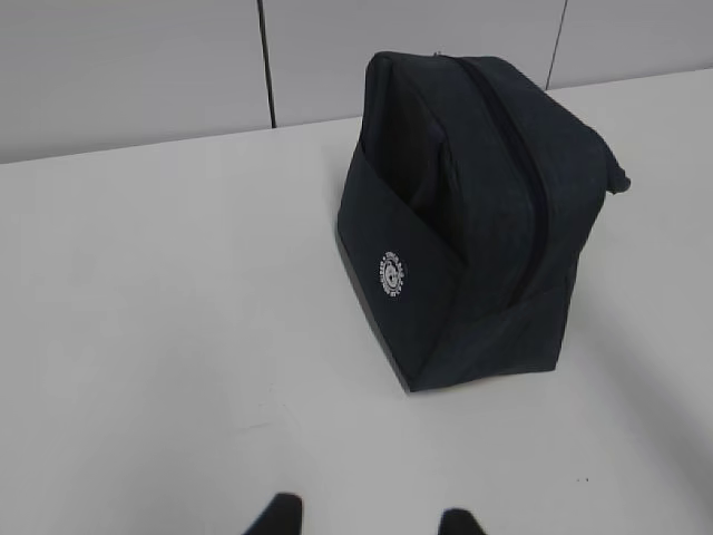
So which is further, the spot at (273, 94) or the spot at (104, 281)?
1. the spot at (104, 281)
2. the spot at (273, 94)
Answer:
2
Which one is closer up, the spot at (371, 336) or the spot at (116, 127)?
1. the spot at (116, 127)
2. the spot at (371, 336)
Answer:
2
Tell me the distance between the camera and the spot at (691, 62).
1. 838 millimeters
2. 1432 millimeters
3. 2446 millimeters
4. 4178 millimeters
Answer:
1
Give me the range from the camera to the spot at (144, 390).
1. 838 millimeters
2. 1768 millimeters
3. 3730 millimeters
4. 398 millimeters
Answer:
4
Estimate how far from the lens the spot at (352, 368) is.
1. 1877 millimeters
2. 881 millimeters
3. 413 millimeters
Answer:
3
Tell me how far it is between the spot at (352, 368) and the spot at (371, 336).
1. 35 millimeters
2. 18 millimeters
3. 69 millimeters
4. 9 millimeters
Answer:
1
